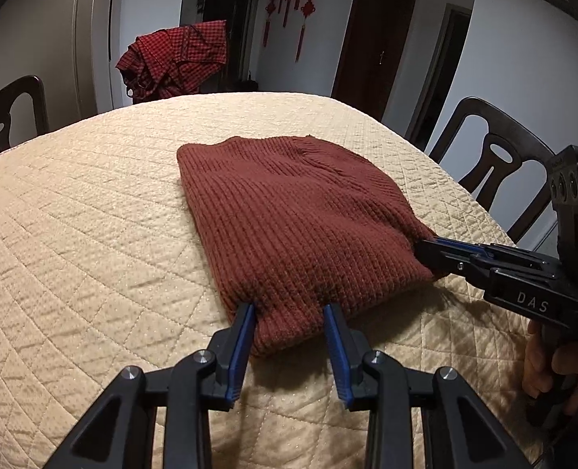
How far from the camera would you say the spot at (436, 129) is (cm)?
123.8
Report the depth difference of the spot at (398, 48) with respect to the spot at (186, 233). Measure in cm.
182.6
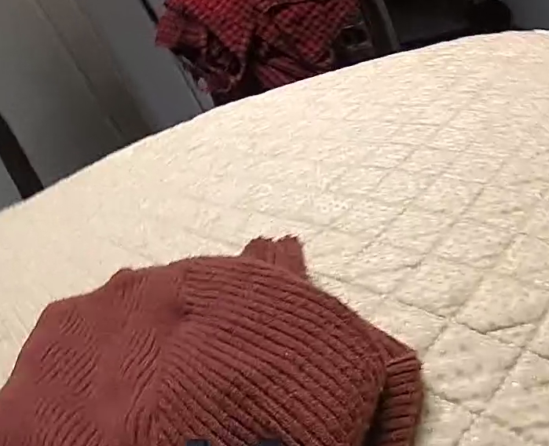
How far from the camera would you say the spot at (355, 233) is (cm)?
24.3
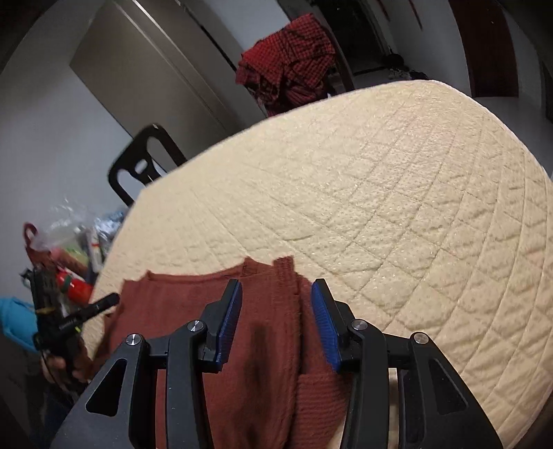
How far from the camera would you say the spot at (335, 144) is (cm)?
24.5
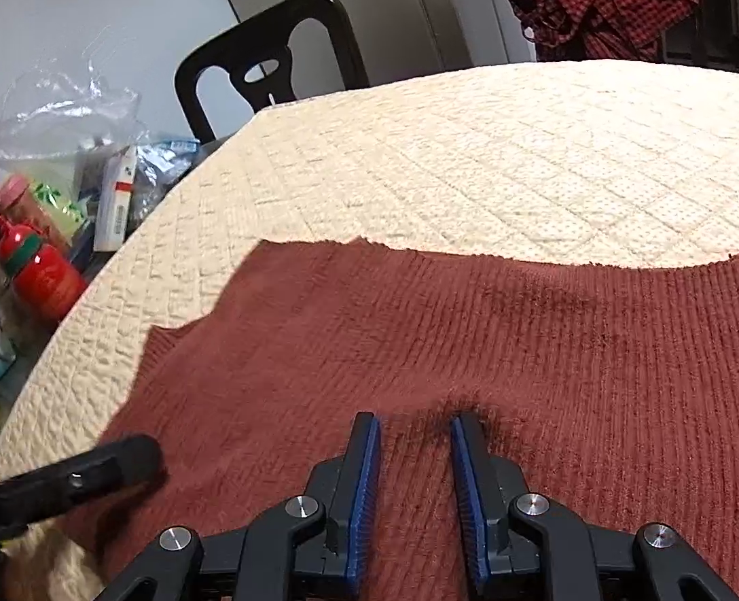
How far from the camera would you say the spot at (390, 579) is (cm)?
9.4
